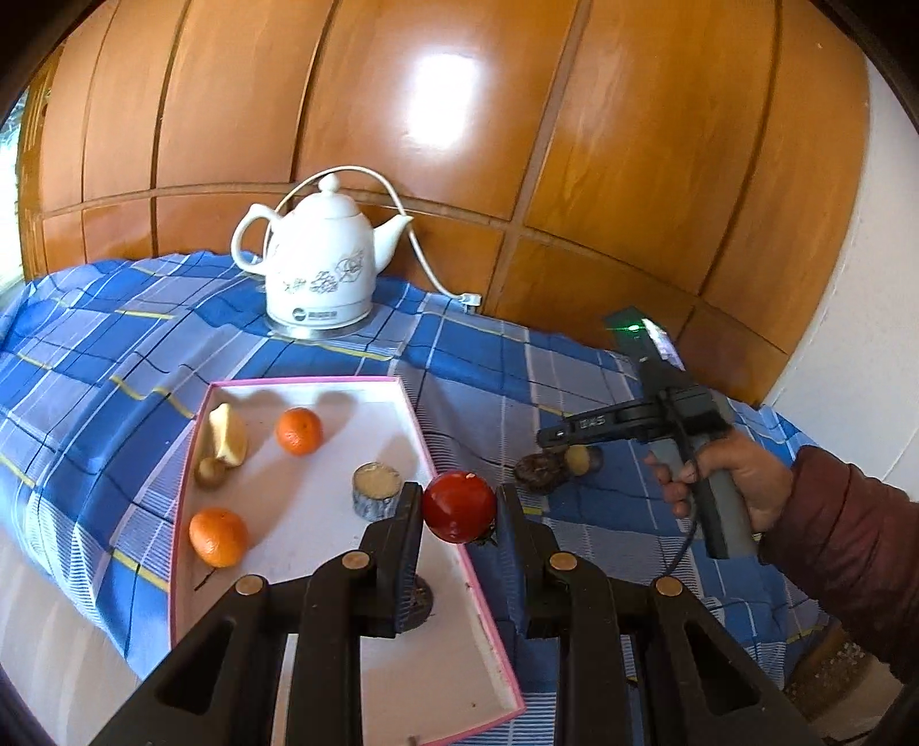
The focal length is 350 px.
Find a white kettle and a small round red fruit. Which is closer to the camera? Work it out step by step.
White kettle: at (323, 260), depth ≈ 35.5 cm
Small round red fruit: at (458, 503), depth ≈ 11.1 cm
Compare the depths: 11.1 < 35.5
Closer: small round red fruit
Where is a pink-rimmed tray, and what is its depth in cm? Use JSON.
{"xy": [441, 682], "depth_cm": 16.0}
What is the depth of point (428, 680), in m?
0.16
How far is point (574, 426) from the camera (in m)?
0.26
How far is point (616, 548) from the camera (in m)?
0.27
